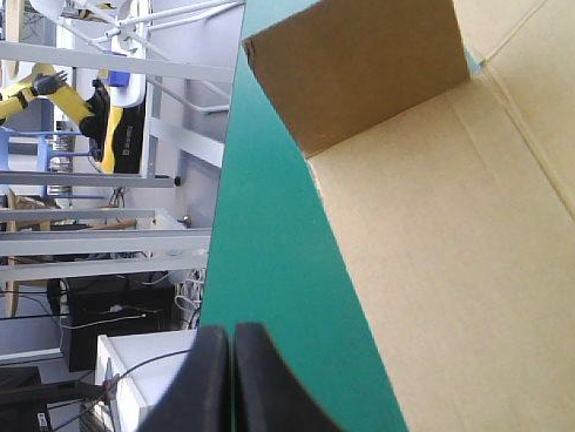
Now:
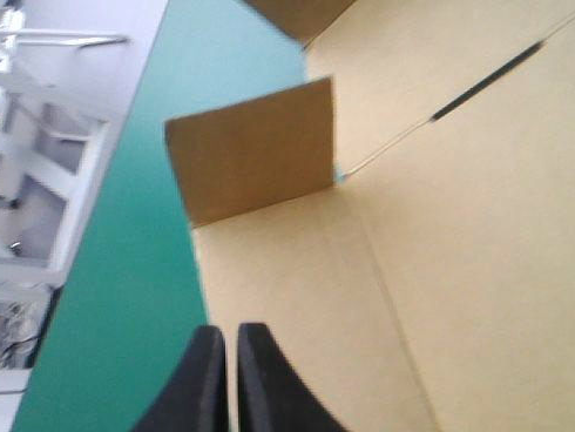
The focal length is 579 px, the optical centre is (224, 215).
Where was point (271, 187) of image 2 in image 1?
[391, 93]
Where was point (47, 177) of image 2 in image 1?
[200, 150]
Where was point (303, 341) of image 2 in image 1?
[459, 264]
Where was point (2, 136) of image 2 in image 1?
[155, 120]
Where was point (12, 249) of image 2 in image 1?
[183, 222]
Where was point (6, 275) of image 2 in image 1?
[182, 245]
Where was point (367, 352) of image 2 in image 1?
[541, 265]
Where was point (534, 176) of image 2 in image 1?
out of view
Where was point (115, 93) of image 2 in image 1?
hidden
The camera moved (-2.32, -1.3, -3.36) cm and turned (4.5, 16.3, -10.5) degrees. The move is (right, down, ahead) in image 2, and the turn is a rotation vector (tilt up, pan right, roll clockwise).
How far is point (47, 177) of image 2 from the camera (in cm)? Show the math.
Same point in image 1: (200, 150)
Lens distortion: small
Corrected for the turn = (200, 150) rotated by (-4.5, -16.3, 10.5) degrees = (39, 175)
Disparity in x = 39 - 47 = -8 px, too small to triangulate
Depth by eye: about 224.3 cm
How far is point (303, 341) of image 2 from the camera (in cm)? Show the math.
Same point in image 1: (459, 264)
Lens distortion: small
Corrected for the turn = (459, 264) rotated by (-4.5, -16.3, 10.5) degrees = (269, 331)
Disparity in x = 269 - 303 = -34 px
Pixels from centre = 269 - 224 = 45 px
Depth = (focal length * move right - pixels from centre * move ahead) / disparity = (579 * (-2.32) - 45 * (-3.36)) / (-34) = (-1343.28 - (-151.2)) / (-34) = -1192.08 / (-34) = 35.1 cm
